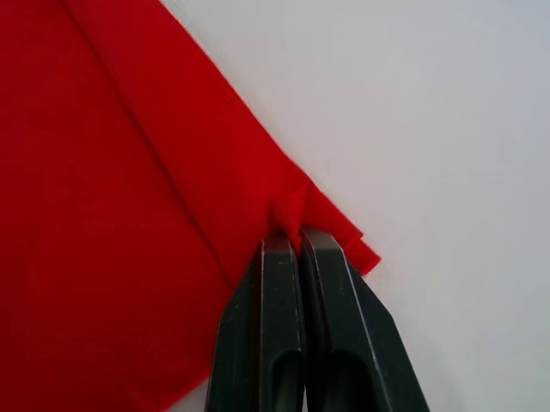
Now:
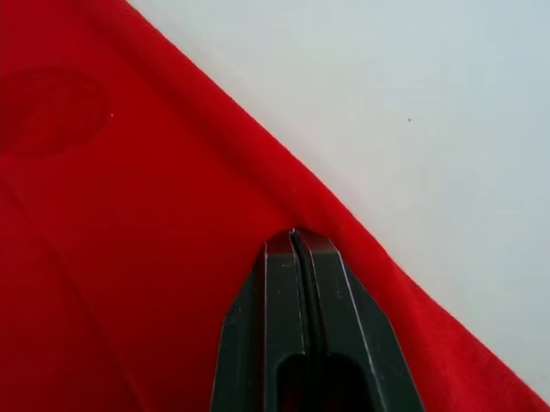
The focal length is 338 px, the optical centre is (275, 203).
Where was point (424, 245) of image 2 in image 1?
[273, 95]
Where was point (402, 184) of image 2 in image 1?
[269, 63]
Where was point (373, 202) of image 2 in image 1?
[241, 70]
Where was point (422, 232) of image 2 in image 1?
[274, 88]
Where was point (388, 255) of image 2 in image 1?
[239, 95]
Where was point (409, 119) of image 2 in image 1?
[290, 29]
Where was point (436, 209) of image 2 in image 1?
[291, 78]
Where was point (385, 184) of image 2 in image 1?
[255, 62]
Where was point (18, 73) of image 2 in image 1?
out of view
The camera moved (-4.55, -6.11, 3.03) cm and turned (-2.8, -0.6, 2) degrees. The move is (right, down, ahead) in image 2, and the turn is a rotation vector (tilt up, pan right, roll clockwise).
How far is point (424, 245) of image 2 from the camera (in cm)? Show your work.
Match in image 1: (273, 95)
Lens distortion: small
With the camera's turn undone = (273, 95) rotated by (2.8, 0.6, -2) degrees = (272, 77)
Parallax in y = 77 − 245 = -168 px
Pixels from centre = 77 − 203 = -126 px
Depth = (focal length × move down − pixels from centre × move ahead) / parallax = (338 × (-6.11) − (-126) × 3.03) / (-168) = (-2065.18 − (-381.78)) / (-168) = -1683.4 / (-168) = 10.0 cm
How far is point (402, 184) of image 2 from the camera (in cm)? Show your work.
Match in image 1: (269, 63)
Lens distortion: small
With the camera's turn undone = (269, 63) rotated by (2.8, 0.6, -2) degrees = (267, 44)
Parallax in y = 44 − 184 = -140 px
Pixels from centre = 44 − 203 = -159 px
Depth = (focal length × move down − pixels from centre × move ahead) / parallax = (338 × (-6.11) − (-159) × 3.03) / (-140) = (-2065.18 − (-481.77)) / (-140) = -1583.41 / (-140) = 11.3 cm
